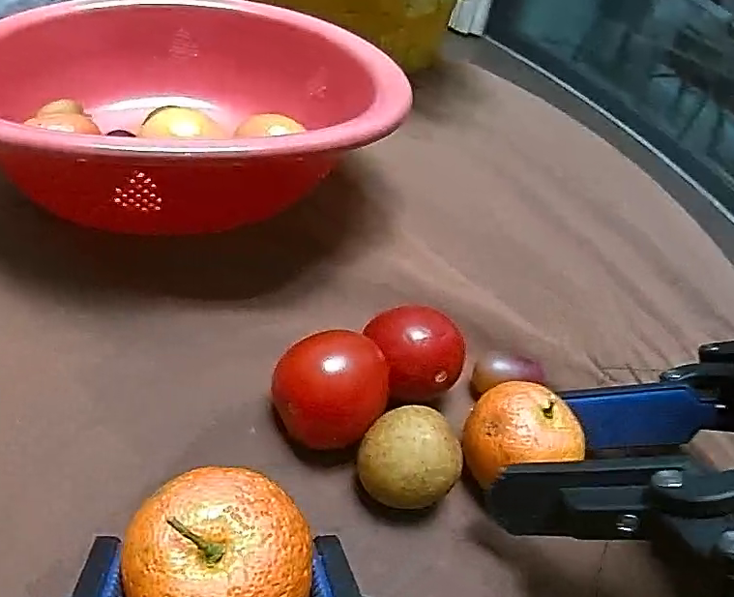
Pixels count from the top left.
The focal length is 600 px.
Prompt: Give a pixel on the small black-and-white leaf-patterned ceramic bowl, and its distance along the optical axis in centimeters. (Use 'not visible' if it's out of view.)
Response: not visible

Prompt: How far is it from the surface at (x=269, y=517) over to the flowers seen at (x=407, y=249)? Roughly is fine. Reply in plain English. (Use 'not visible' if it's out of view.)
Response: not visible

